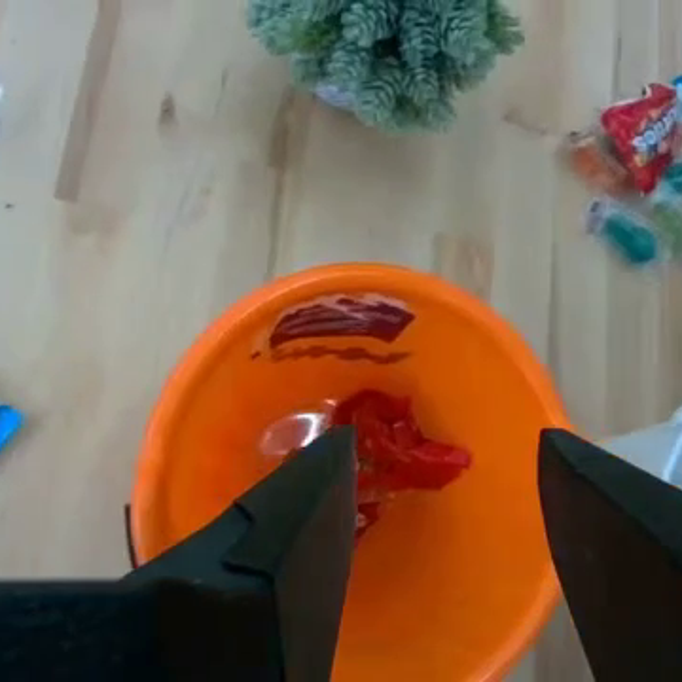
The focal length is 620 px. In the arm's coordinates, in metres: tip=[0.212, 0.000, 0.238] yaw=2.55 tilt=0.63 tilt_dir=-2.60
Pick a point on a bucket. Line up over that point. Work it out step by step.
Bucket: pixel (343, 330)
Spot straight below the gripper: (282, 474)
Error right in the picture ≈ 0.014 m
Error up in the picture ≈ 0.061 m
Picture right, in the arm's axes = (cos(yaw), sin(yaw)) = (cos(2.55), sin(2.55)) = (-0.830, 0.558)
Picture up, in the arm's axes = (-sin(yaw), cos(yaw)) = (-0.558, -0.830)
Move = error right × picture right + error up × picture up = 0.014 × (-0.830, 0.558) + 0.061 × (-0.558, -0.830) = (-0.046, -0.043) m
Goal = tip + move = (0.212, 0.000) + (-0.046, -0.043) = (0.166, -0.043) m
Distance to move = √((-0.046)² + (-0.043)²) = 0.063 m
Lined up before the move (within 0.02 m)? 0.063 ≥ 0.02, so no
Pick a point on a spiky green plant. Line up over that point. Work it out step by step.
Spiky green plant: pixel (398, 53)
Spot straight below the gripper: (282, 474)
Error right in the picture ≈ 0.036 m
Error up in the picture ≈ 0.199 m
Picture right, in the arm's axes = (cos(yaw), sin(yaw)) = (cos(2.55), sin(2.55)) = (-0.830, 0.558)
Picture up, in the arm's axes = (-sin(yaw), cos(yaw)) = (-0.558, -0.830)
Move = error right × picture right + error up × picture up = 0.036 × (-0.830, 0.558) + 0.199 × (-0.558, -0.830) = (-0.141, -0.145) m
Goal = tip + move = (0.212, 0.000) + (-0.141, -0.145) = (0.071, -0.145) m
Distance to move = √((-0.141)² + (-0.145)²) = 0.202 m
Lined up before the move (within 0.02 m)? 0.202 ≥ 0.02, so no
